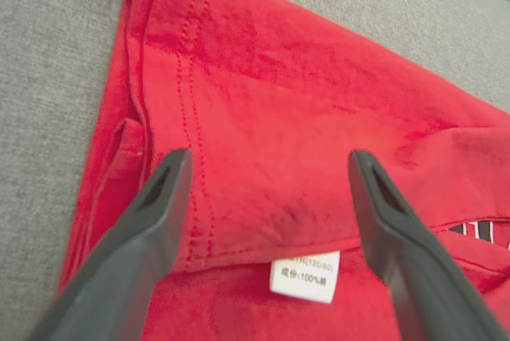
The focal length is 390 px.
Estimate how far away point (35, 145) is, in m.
0.108
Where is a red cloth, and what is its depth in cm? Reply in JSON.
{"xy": [247, 83], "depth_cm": 14.4}
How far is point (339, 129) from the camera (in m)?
0.165
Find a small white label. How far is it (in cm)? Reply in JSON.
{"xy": [304, 275], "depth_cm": 12.8}
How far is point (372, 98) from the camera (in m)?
0.178
